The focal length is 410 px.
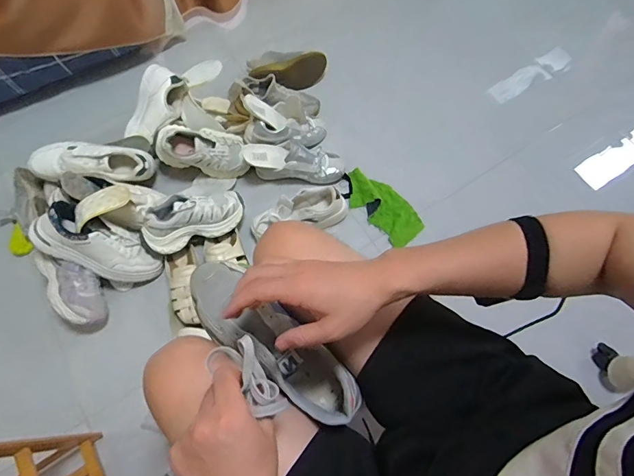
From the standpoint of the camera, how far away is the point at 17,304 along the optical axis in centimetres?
104.6

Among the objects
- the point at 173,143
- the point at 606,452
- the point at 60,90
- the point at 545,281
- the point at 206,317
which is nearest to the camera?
the point at 606,452

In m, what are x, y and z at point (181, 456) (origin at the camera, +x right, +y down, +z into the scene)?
(-0.118, 0.189, 0.355)

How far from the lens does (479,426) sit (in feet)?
1.552

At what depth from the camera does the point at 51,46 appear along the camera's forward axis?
119.8 centimetres

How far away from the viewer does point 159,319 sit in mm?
1102

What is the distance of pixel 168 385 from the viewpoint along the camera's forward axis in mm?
515

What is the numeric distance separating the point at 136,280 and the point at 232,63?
0.837m

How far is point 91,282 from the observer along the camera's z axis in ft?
3.303

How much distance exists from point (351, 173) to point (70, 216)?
2.369 ft

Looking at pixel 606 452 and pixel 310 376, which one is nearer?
pixel 606 452

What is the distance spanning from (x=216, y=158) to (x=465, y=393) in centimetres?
86.8

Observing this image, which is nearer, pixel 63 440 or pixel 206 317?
pixel 206 317

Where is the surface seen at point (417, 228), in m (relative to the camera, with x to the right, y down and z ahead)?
(0.274, -0.026, 1.103)

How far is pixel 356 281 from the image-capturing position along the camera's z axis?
0.398m

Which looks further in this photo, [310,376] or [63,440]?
[63,440]

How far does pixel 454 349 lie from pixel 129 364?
34.30 inches

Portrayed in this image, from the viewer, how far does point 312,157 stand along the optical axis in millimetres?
1129

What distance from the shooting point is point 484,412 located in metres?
0.479

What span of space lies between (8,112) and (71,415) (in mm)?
1054

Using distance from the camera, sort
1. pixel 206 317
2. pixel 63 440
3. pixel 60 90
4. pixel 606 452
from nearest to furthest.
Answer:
1. pixel 606 452
2. pixel 206 317
3. pixel 63 440
4. pixel 60 90

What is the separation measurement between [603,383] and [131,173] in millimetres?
1251

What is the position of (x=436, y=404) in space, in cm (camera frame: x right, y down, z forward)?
(14.3, 19.8, 48.7)
